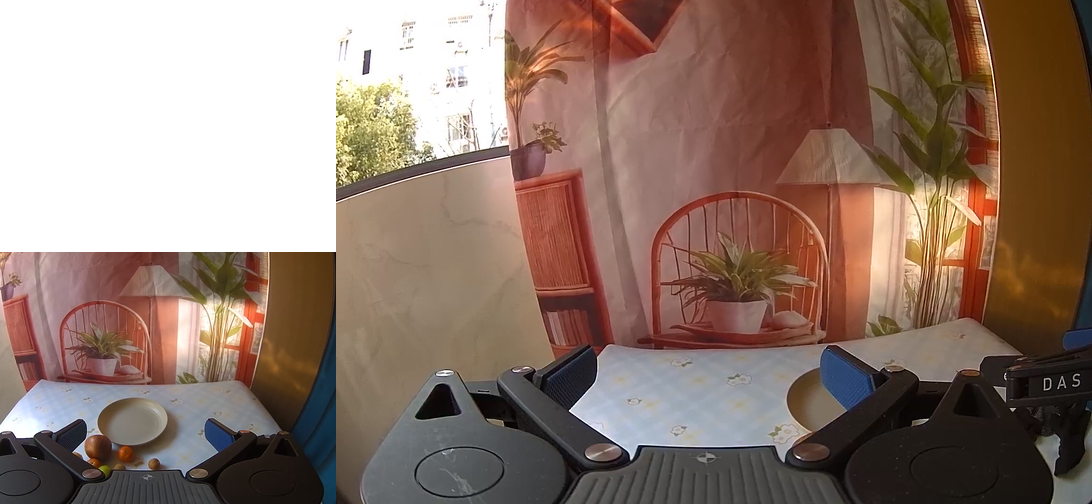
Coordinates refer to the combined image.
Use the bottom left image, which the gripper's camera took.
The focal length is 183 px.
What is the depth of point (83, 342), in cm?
74.7
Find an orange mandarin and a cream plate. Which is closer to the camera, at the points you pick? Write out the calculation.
Orange mandarin: at (126, 454), depth ≈ 38.6 cm
Cream plate: at (132, 424), depth ≈ 50.9 cm
Depths: 38.6 < 50.9
Closer to the camera: orange mandarin
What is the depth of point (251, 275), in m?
0.551
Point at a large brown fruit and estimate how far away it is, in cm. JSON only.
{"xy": [98, 447], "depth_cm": 37.7}
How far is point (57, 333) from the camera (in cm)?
72.9
